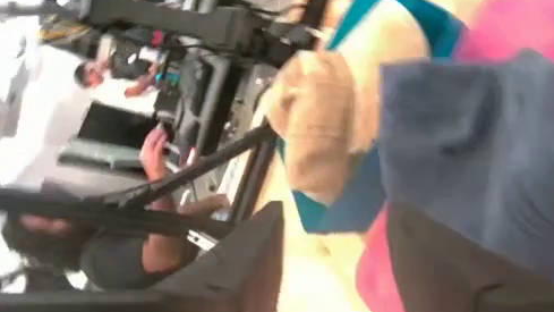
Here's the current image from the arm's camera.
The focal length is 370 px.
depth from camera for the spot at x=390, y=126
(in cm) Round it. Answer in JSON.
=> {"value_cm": 25}
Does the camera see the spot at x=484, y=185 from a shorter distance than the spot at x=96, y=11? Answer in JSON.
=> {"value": true}
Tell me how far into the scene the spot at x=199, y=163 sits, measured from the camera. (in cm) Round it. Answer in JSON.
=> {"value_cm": 68}
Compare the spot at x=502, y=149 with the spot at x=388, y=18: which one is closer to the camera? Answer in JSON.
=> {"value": "spot at x=502, y=149"}
